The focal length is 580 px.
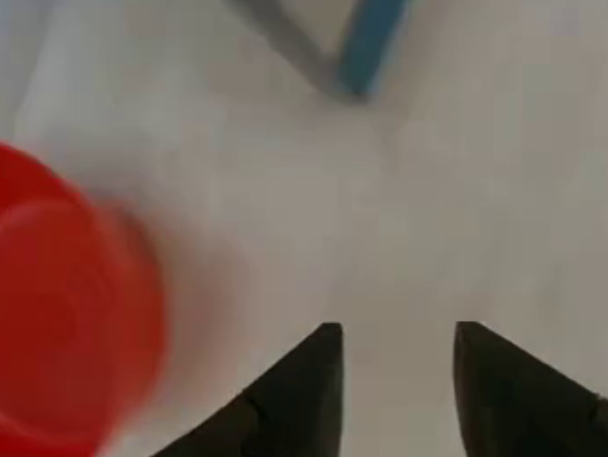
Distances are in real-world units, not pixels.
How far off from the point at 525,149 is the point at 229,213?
99 mm

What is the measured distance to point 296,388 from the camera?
0.251 ft

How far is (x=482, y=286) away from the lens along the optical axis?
0.178 metres

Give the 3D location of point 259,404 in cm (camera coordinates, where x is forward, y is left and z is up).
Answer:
(7.1, 0.6, -2.2)

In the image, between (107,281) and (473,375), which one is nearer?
(473,375)

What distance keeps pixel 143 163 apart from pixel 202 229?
0.033 metres

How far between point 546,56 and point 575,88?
0.013 m

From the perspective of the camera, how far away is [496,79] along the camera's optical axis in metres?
0.180

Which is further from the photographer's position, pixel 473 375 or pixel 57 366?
pixel 57 366

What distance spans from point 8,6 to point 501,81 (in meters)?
0.183

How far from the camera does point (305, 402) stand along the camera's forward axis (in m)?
0.073

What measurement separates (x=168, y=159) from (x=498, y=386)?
153 mm

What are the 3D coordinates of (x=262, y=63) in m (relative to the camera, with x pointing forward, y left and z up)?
(0.199, 0.014, 0.056)

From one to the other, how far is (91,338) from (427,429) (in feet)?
0.397

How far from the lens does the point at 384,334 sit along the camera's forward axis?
185mm

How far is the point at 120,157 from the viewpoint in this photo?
0.210 m

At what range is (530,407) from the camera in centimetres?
7.1

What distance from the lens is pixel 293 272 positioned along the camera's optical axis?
0.193 metres

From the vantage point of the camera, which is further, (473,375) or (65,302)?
(65,302)

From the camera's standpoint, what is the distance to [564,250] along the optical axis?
0.565 feet

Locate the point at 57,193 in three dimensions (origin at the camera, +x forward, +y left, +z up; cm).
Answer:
(20.9, 8.7, 1.2)
